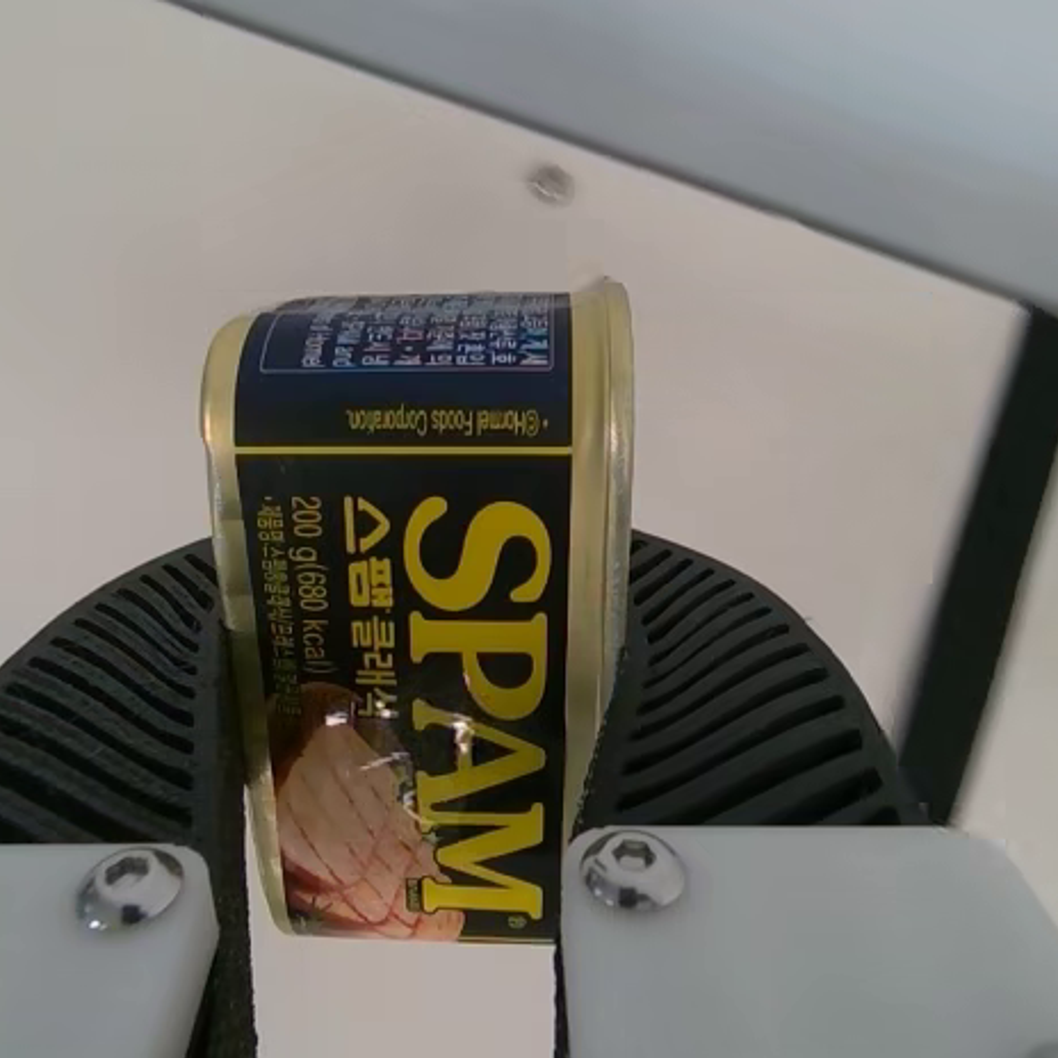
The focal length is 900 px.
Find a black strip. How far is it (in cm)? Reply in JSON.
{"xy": [974, 614], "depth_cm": 26.9}
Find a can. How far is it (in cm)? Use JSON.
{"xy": [420, 454], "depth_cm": 9.2}
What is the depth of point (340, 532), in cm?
9.5
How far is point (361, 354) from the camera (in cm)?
9.5
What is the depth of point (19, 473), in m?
0.29
